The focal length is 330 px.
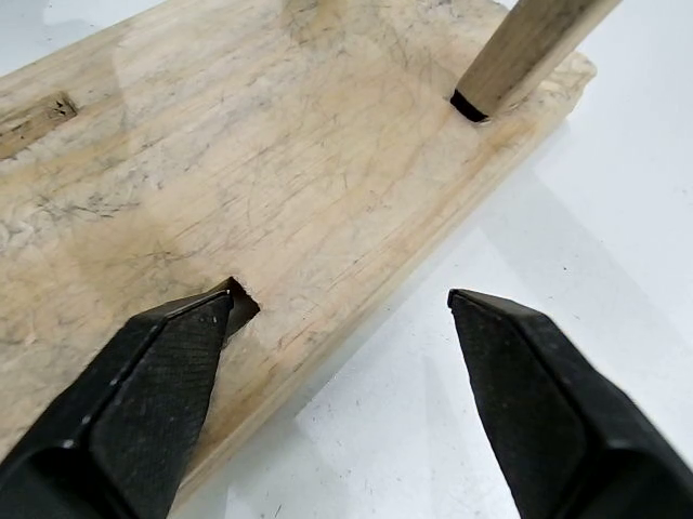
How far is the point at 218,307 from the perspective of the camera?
0.288 ft

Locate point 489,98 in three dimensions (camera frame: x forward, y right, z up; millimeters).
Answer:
(129, 57, 71)

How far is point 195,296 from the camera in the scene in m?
0.084

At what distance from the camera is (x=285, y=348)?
9.8cm

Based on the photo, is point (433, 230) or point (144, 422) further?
point (433, 230)

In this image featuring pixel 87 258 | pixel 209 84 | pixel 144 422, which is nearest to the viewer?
pixel 144 422

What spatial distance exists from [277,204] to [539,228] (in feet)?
0.348

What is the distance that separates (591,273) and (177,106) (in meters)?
0.176

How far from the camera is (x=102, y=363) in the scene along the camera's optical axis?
5.8 centimetres

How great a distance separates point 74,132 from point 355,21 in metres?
0.125

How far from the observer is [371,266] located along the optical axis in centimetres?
10.9

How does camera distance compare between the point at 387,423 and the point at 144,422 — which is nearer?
the point at 144,422

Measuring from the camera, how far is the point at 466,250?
12.8 centimetres

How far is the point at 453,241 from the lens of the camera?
12.8cm

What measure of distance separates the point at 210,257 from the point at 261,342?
3.2 cm

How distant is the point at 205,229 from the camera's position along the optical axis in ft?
0.357

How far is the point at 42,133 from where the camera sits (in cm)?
11.7

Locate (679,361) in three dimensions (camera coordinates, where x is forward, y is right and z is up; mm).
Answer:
(121, 126, -31)

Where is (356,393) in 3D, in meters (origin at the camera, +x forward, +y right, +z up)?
(0.110, 0.004, -0.038)

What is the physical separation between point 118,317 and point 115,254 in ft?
0.069

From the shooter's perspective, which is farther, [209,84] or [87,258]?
[209,84]

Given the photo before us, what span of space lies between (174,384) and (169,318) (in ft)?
0.047

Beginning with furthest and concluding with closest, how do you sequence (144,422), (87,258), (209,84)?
(209,84) → (87,258) → (144,422)
